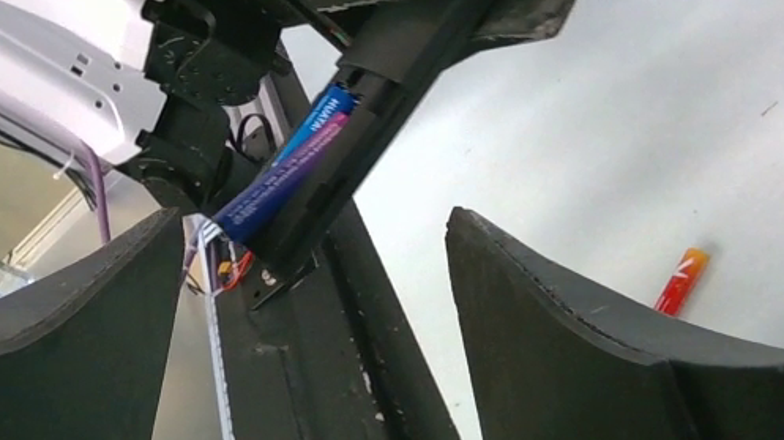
Moving straight along its axis, the tool tip reaches the level of the blue battery at 338,100 after 3.3 centimetres.
Along the gripper's pointing direction, the red-orange battery at 693,265 lies ahead of the fingertips by 6.3 centimetres.
Compared with the jaws, the red-orange battery at 693,265 is off to the right.
The side offset from the fingertips to the blue battery at 338,100 works out to 0.6 centimetres right.
